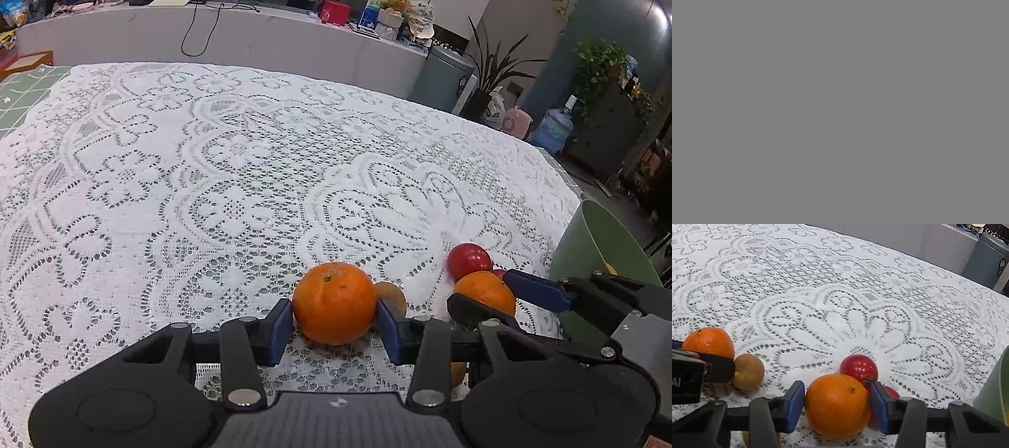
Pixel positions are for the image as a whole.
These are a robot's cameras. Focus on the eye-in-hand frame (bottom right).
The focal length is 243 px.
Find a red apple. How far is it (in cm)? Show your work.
Position in the image: (859, 367)
Edges: (843, 360), (878, 375)
Size in the image = √((878 − 843)² + (375 − 360)²) = 38 px
Actual size ≈ 3.1 cm
Depth = focal length × actual size / size in the image = 243 × 3.1 / 38 = 19.8 cm
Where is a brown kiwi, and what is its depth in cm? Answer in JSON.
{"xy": [748, 372], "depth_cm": 16.9}
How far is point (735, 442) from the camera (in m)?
0.14
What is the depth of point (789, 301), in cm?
26.9
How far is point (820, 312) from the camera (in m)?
0.27
